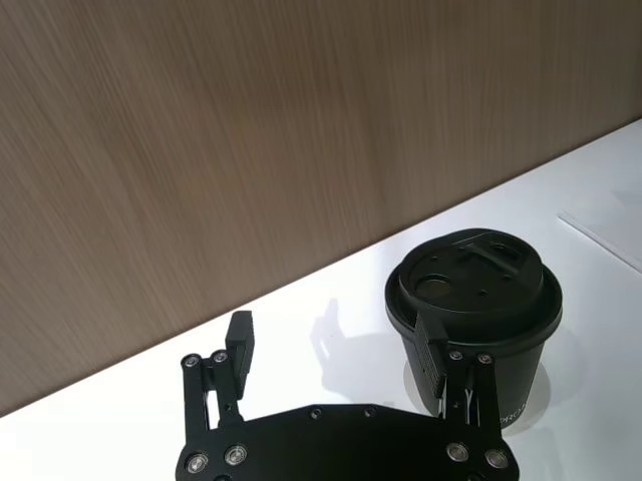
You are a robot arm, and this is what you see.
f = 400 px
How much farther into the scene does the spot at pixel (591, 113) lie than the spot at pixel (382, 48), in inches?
About 6.9 inches
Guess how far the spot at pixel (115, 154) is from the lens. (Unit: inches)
About 11.8 inches
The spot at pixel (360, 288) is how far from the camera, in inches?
About 15.3 inches
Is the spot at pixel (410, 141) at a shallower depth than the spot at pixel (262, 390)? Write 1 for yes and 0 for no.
0
